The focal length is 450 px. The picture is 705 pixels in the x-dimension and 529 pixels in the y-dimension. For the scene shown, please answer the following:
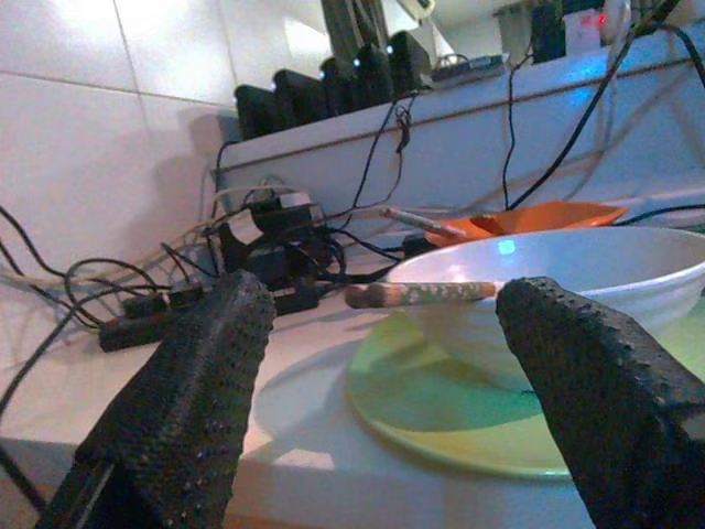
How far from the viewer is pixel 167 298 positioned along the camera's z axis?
1.610ft

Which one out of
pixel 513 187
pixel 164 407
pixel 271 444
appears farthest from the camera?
pixel 513 187

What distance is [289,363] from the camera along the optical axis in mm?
333

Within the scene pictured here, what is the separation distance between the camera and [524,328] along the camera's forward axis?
9.5 cm

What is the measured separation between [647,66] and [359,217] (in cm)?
42.6

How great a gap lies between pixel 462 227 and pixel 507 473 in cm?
27.7

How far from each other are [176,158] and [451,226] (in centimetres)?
52.6

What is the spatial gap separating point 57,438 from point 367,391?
21.1cm

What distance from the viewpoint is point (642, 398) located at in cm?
6.0

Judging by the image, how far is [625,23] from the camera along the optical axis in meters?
0.54

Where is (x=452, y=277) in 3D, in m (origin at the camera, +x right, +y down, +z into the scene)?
(0.059, 0.007, 0.272)

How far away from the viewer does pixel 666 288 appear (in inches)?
6.18

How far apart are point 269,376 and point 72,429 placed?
0.13m

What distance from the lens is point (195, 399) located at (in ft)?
0.21

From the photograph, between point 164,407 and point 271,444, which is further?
point 271,444

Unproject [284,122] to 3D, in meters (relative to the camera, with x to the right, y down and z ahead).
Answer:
(-0.123, -0.248, 0.778)

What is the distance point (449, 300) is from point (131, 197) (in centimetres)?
62.4

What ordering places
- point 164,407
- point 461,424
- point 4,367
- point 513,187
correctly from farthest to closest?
point 513,187 > point 4,367 > point 461,424 > point 164,407

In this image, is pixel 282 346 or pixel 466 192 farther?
pixel 466 192

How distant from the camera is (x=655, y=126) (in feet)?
1.81

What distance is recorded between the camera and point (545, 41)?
0.62m

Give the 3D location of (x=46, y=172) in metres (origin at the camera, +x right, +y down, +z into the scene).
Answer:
(-0.376, -0.113, 0.541)

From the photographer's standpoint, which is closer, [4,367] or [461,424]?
[461,424]
